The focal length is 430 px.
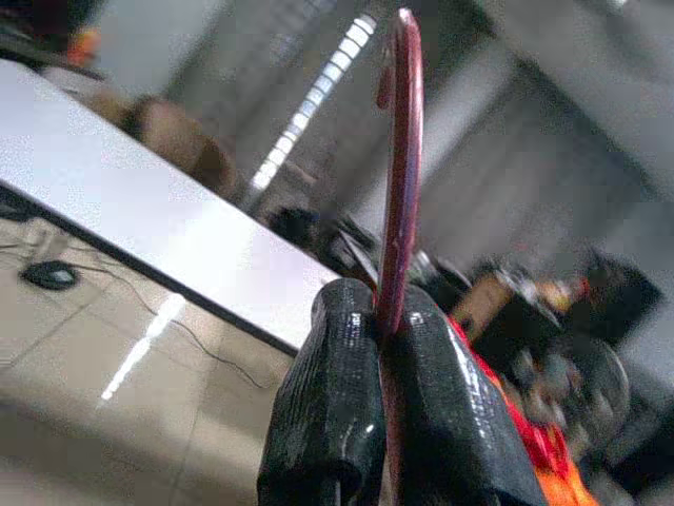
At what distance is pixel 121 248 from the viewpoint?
24.88 inches

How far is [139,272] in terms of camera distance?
612 mm

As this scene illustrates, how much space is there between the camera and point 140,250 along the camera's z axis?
26.18 inches

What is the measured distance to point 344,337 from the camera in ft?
0.229

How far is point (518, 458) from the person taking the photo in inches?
2.35
